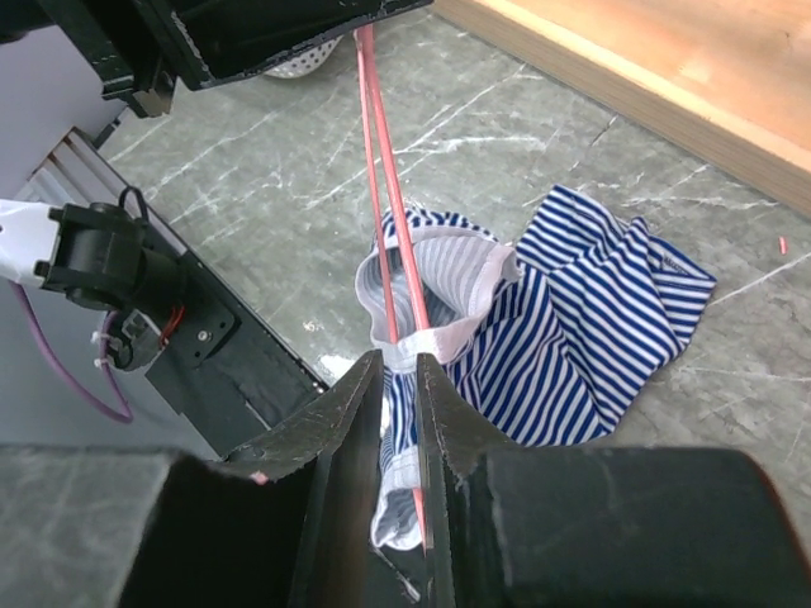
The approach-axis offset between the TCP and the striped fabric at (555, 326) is 0.169 m.
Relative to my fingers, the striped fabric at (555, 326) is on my right.
